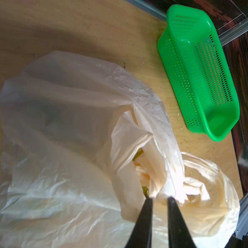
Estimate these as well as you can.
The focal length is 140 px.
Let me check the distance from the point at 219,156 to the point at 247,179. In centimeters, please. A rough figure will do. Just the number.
23
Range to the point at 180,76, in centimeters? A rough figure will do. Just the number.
37
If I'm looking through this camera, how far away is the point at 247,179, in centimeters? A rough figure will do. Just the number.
55
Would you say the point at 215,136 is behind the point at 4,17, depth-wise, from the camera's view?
Yes
